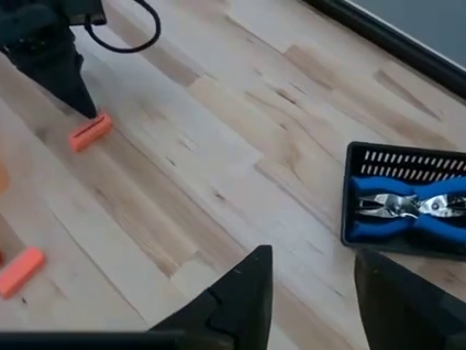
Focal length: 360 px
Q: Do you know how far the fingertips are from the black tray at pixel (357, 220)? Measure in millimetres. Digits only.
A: 274
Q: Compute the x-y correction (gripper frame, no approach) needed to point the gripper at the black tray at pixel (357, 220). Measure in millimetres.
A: right by 69; down by 96
